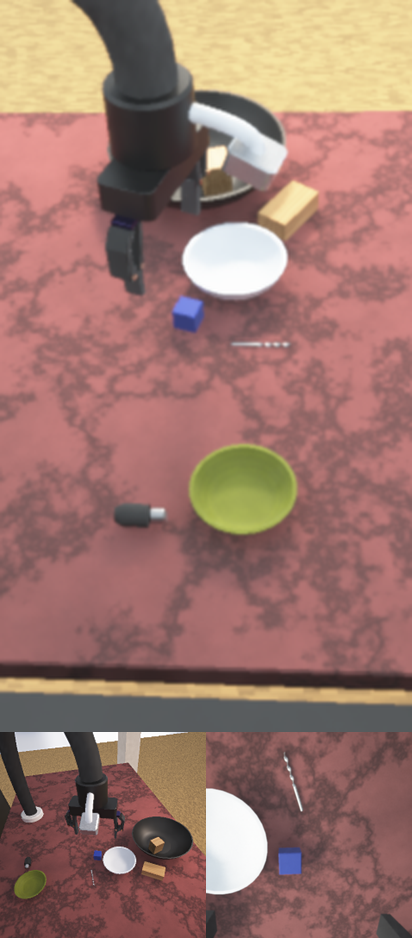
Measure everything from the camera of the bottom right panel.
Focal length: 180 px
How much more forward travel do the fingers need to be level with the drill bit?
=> about 89 millimetres
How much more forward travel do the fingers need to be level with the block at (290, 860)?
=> about 68 millimetres
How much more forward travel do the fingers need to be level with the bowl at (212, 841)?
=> about 85 millimetres
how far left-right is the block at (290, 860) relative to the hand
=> left by 4 millimetres
